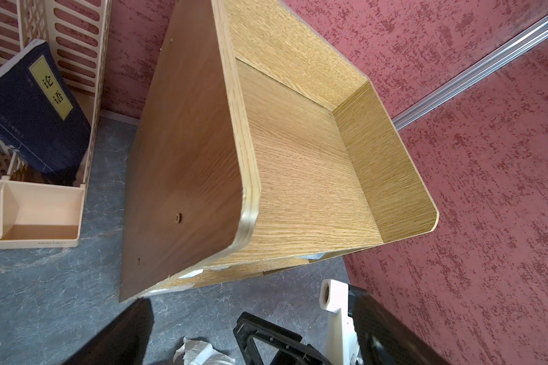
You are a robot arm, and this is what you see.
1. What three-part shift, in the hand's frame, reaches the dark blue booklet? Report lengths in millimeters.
left by 307, then up by 53, then forward by 237
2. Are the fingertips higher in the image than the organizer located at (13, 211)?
no
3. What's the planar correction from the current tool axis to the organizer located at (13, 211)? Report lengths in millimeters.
left by 352, then down by 82
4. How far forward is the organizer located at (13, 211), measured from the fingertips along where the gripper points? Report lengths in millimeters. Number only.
200
